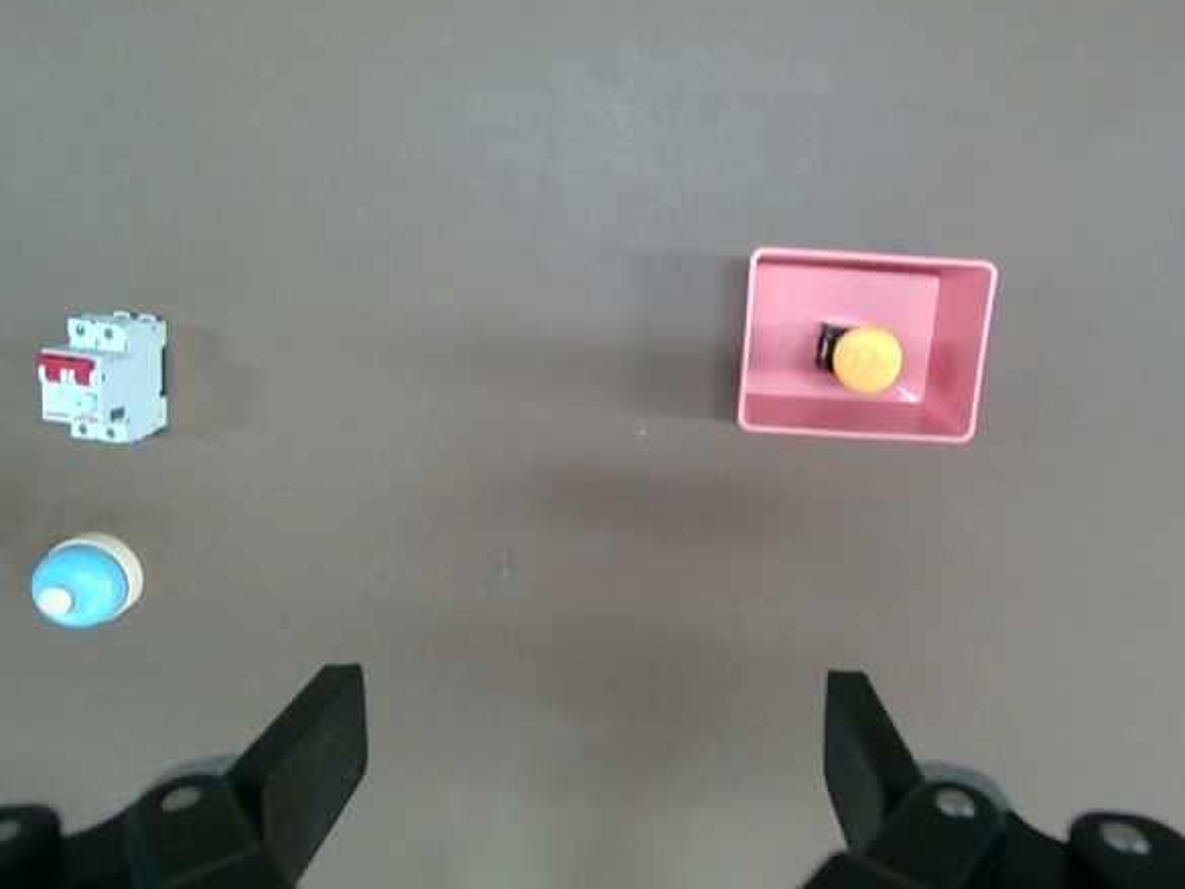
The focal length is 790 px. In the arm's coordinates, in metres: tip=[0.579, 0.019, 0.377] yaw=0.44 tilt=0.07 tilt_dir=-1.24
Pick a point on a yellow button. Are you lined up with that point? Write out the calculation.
Yellow button: at (867, 352)
Where the gripper would land: (637, 390)
Gap right in the picture ≈ 0.133 m
Gap up in the picture ≈ 0.034 m
Picture right, in the arm's axes = (cos(yaw), sin(yaw)) = (cos(0.44), sin(0.44)) = (0.905, 0.426)
Picture up, in the arm's axes = (-sin(yaw), cos(yaw)) = (-0.426, 0.905)
Move = gap right × picture right + gap up × picture up = 0.133 × (0.905, 0.426) + 0.034 × (-0.426, 0.905) = (0.106, 0.087) m
New position = tip + move = (0.579, 0.019) + (0.106, 0.087) = (0.685, 0.106) m
Length of the move = √(0.106² + 0.087²) = 0.137 m
Lined up (within 0.02 m)? 0.137 ≥ 0.02, so no
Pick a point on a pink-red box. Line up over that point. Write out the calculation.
Pink-red box: at (930, 299)
Where the gripper would land: (637, 390)
Gap right in the picture ≈ 0.197 m
Gap up in the picture ≈ 0.060 m
Picture right, in the arm's axes = (cos(yaw), sin(yaw)) = (cos(0.44), sin(0.44)) = (0.905, 0.426)
Picture up, in the arm's axes = (-sin(yaw), cos(yaw)) = (-0.426, 0.905)
Move = gap right × picture right + gap up × picture up = 0.197 × (0.905, 0.426) + 0.060 × (-0.426, 0.905) = (0.153, 0.138) m
New position = tip + move = (0.579, 0.019) + (0.153, 0.138) = (0.732, 0.157) m
Length of the move = √(0.153² + 0.138²) = 0.206 m
Already lined up (within 0.02 m)? 0.206 ≥ 0.02, so no
